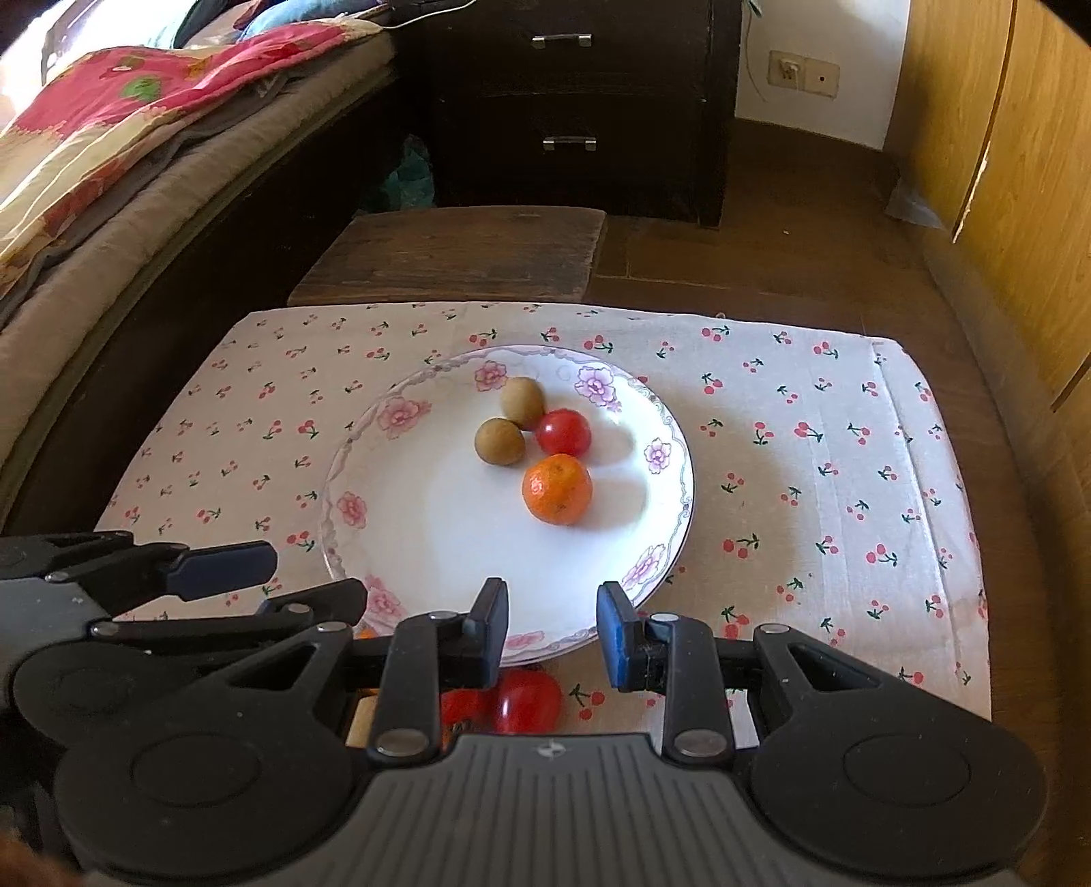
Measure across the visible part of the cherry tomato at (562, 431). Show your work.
Real size ≈ 3.0 cm
Endpoints: (535, 429), (592, 435)
Size in pixels = sqrt((592 - 535)^2 + (435 - 429)^2) = 57 px
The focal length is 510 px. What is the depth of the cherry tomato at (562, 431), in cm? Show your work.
Distance = focal length * real size / size in pixels = 510 * 3.0 / 57 = 26.8 cm
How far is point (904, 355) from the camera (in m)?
0.300
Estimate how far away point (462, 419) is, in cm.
29.3
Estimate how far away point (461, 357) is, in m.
0.290
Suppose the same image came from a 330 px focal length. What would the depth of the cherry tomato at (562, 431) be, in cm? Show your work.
Distance = focal length * real size / size in pixels = 330 * 3.0 / 57 = 17.4 cm
